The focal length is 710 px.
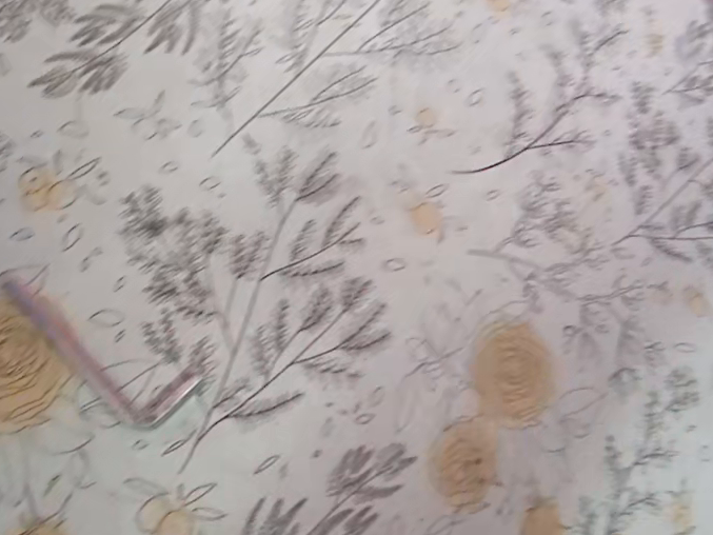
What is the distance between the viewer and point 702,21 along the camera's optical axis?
0.384m

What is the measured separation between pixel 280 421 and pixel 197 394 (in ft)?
0.098

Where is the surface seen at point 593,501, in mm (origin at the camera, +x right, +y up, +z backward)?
(93, -84, -290)

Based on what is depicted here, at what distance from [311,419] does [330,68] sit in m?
0.130

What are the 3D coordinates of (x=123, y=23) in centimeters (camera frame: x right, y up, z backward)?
(-8.8, 8.6, -26.0)

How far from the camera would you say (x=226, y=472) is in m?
0.242

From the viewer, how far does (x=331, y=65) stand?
28.9 cm

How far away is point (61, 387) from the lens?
0.229 m

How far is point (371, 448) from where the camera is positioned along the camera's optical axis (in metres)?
0.262

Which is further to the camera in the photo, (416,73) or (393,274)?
(416,73)

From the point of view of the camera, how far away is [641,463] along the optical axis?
0.992ft

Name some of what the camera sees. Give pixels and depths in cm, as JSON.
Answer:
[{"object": "silver L-shaped hex key", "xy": [78, 357], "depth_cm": 23.1}]

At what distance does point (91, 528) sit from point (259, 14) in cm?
18.3

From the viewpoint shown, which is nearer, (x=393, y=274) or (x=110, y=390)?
(x=110, y=390)

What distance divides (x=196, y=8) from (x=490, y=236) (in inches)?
5.85

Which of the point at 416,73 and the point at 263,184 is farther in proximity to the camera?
the point at 416,73

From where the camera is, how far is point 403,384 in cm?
27.1

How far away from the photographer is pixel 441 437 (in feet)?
0.892
